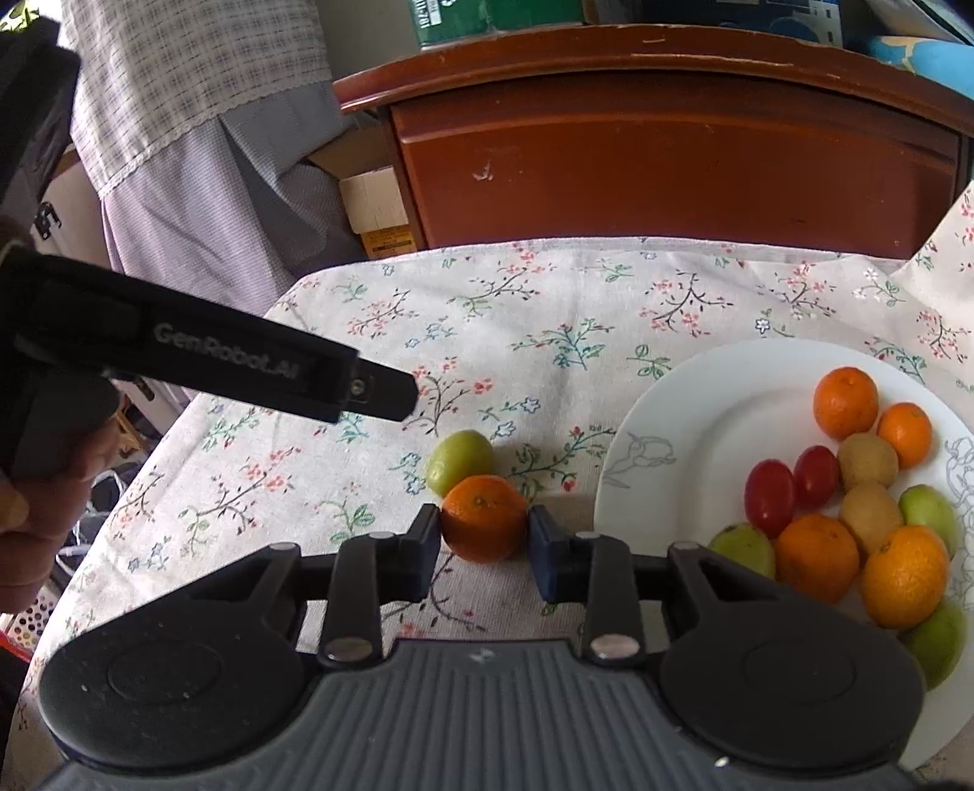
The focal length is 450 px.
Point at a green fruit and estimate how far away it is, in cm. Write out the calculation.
Pixel: (464, 454)
Endpoints: (425, 477), (490, 444)
Apparent size = √((490 − 425)² + (477 − 444)²) = 73 px
True size ≈ 2.9 cm
Distance from the camera = focal length × true size / apparent size = 450 × 2.9 / 73 = 17.9 cm
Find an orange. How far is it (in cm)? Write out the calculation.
Pixel: (481, 515)
Endpoints: (483, 474), (483, 563)
Apparent size = 563 − 474 = 89 px
True size ≈ 2.8 cm
Distance from the camera = focal length × true size / apparent size = 450 × 2.8 / 89 = 14.2 cm
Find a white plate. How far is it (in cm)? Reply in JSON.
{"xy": [732, 407], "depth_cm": 17.8}
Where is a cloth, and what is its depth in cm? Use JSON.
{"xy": [536, 344], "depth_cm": 24.7}
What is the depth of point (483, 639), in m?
0.142
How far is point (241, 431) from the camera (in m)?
0.252
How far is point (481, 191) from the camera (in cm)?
30.0
